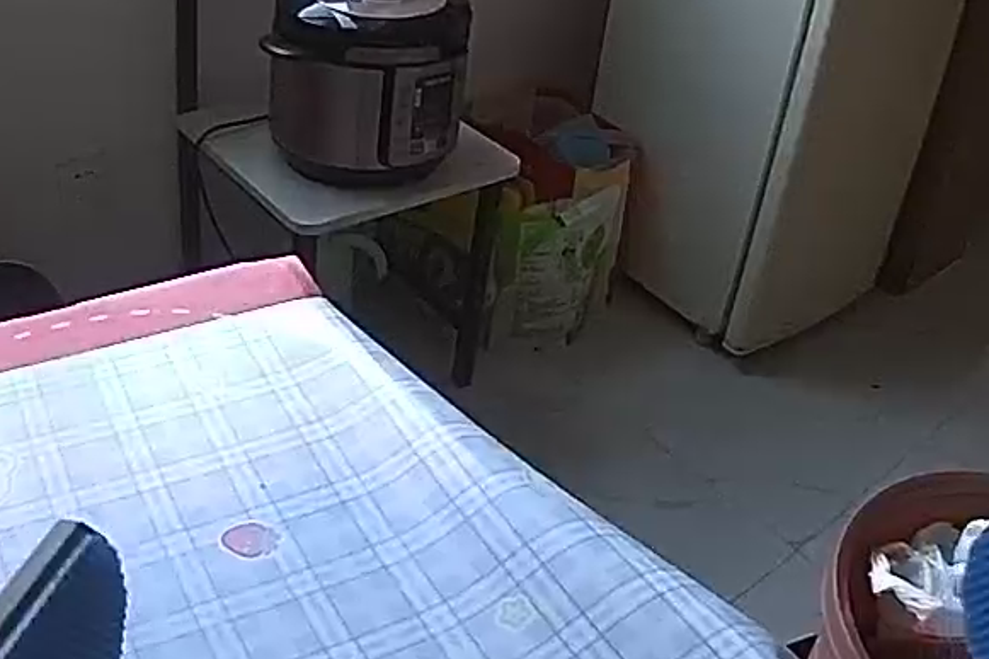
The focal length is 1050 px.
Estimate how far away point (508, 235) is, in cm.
173.1
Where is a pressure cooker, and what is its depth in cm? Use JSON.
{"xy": [363, 51], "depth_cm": 129.3}
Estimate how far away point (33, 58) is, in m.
1.34
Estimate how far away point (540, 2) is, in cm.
197.5
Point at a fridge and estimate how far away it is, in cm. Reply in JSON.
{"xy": [770, 51], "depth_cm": 165.6}
